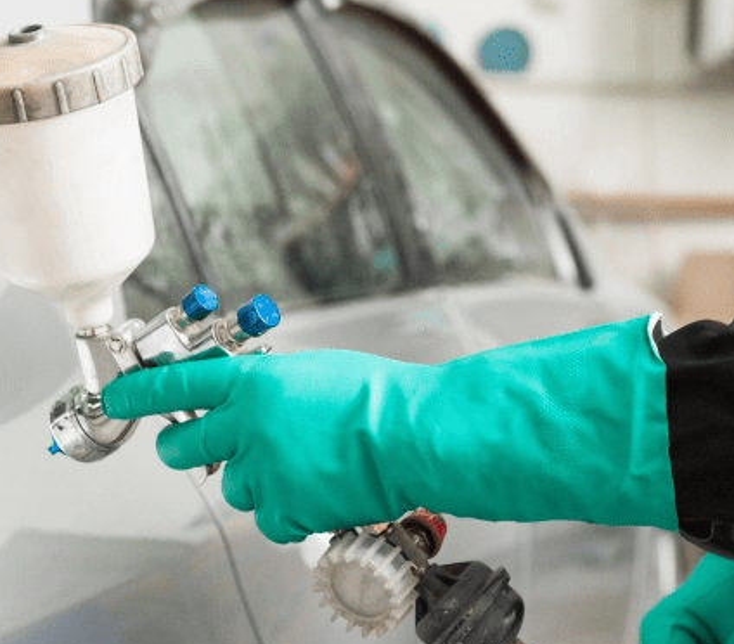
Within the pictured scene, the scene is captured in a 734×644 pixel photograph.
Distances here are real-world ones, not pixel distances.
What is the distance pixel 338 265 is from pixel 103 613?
63 cm

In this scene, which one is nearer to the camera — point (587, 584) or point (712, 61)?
point (587, 584)

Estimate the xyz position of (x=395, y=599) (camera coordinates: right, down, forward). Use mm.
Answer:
(21, 198, 762)

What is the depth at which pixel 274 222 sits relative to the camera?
4.20 ft

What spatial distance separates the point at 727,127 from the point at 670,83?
0.32 metres

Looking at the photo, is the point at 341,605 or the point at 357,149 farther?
the point at 357,149

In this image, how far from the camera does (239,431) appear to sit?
2.61 ft

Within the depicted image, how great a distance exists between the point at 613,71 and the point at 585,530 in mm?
3712

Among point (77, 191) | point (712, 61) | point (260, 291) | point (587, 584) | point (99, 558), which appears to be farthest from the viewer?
point (712, 61)

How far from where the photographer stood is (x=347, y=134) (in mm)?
1455

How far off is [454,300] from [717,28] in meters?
3.48

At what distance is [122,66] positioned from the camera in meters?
0.67

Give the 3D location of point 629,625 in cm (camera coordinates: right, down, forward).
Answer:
(38, 44, 153)

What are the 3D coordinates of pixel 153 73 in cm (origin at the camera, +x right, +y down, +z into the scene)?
(-22, -26, 113)

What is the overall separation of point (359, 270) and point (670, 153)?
3.72m

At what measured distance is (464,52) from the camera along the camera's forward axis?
4.91 meters

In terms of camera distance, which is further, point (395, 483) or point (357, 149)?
point (357, 149)

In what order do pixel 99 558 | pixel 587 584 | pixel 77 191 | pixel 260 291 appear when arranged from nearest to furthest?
pixel 77 191, pixel 99 558, pixel 260 291, pixel 587 584

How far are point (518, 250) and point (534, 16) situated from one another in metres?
3.25

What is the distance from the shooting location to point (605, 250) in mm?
4927

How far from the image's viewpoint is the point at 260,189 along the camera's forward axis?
4.19ft

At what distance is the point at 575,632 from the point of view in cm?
138

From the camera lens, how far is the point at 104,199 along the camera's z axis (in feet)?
2.24
